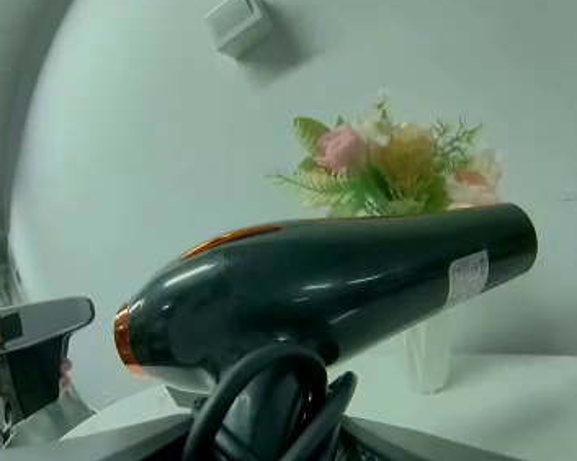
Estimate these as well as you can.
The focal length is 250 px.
**Question:** Can you tell how far the hair dryer near column 321, row 290 is from the camera? (in centimetres)
**Answer:** 9.8 cm

**Question:** I need the actual distance from the hair dryer near column 321, row 290 to the spot at pixel column 407, row 165, not the on-screen one. (in centimetres)
**Answer:** 16.7 cm

**Question:** How far does the camera sit from the spot at pixel column 201, row 121? (in centimetres)
**Answer:** 43.4 cm

